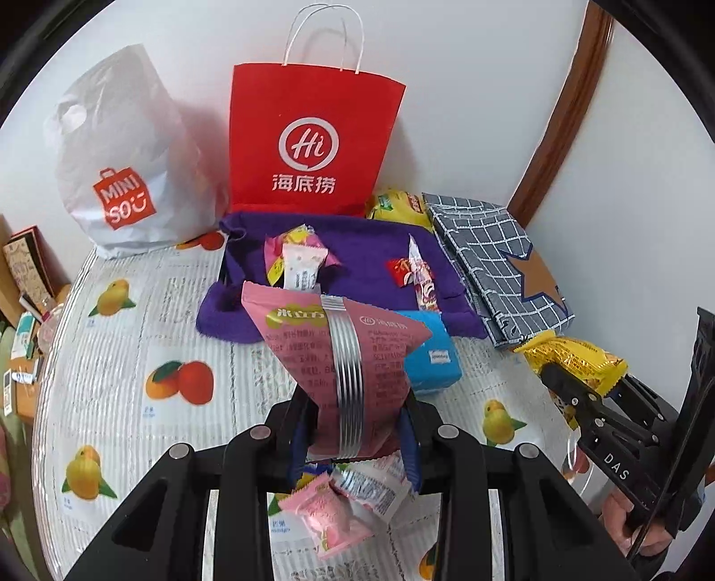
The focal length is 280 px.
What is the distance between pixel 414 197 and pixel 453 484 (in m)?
0.548

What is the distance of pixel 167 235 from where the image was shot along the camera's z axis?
0.337m

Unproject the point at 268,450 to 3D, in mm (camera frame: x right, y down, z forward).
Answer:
(-25, 41, 71)

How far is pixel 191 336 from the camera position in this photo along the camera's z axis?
0.924ft

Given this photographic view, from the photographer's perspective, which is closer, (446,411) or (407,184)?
(446,411)

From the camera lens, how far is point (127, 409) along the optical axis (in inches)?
8.06

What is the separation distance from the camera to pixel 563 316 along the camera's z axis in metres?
0.421

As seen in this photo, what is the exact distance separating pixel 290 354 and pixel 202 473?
0.160 ft

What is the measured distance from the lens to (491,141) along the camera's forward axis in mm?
480

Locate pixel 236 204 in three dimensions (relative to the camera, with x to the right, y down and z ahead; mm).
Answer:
(-181, -165, 380)

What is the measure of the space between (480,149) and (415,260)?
37.3 cm

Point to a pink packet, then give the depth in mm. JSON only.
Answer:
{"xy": [340, 353], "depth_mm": 89}

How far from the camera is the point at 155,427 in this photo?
0.676 ft

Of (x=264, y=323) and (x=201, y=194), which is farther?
(x=201, y=194)

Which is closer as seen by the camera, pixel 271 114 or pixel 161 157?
pixel 161 157

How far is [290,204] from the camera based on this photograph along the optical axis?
401 mm

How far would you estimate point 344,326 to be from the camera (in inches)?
3.70

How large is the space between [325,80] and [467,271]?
0.349 meters
